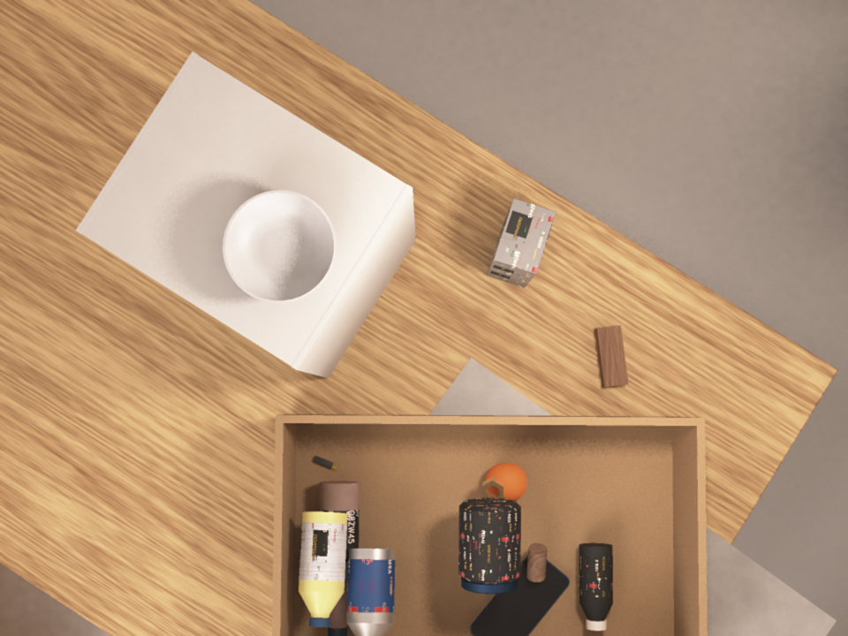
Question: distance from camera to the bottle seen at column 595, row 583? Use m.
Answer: It's roughly 1.74 m from the lens.

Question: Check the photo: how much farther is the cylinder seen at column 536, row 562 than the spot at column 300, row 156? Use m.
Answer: 0.35 m farther.

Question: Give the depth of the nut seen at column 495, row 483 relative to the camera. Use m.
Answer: It's about 1.72 m away.

